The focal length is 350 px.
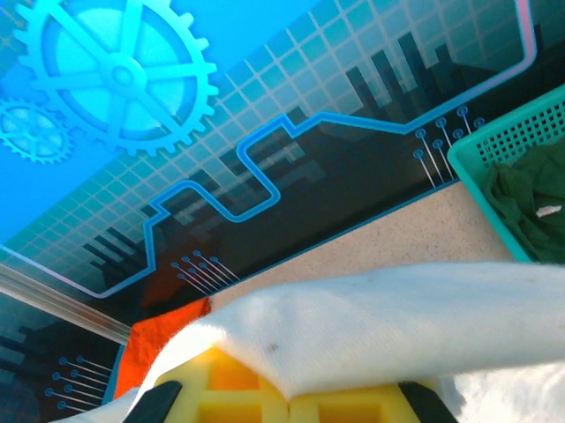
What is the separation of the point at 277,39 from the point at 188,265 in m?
0.549

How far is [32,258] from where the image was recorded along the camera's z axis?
0.803 m

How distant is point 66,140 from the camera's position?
598 mm

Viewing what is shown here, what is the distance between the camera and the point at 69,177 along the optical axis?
2.131 ft

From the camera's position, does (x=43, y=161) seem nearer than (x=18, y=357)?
Yes

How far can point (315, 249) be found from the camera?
763 mm

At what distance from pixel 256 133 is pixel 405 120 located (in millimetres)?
256

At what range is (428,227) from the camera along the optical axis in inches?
24.67

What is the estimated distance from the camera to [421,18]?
48.0 cm

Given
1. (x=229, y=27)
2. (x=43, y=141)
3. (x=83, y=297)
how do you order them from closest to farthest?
(x=229, y=27) → (x=43, y=141) → (x=83, y=297)

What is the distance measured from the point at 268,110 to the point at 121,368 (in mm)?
740

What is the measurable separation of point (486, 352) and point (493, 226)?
1.448ft

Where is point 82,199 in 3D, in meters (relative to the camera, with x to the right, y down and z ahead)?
(-0.403, -0.031, 0.687)

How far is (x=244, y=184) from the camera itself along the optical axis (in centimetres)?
67.2

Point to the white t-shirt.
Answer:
[379, 334]

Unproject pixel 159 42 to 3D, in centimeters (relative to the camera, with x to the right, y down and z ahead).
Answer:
(-18.0, -24.9, 49.5)

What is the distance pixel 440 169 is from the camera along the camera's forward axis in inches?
25.82
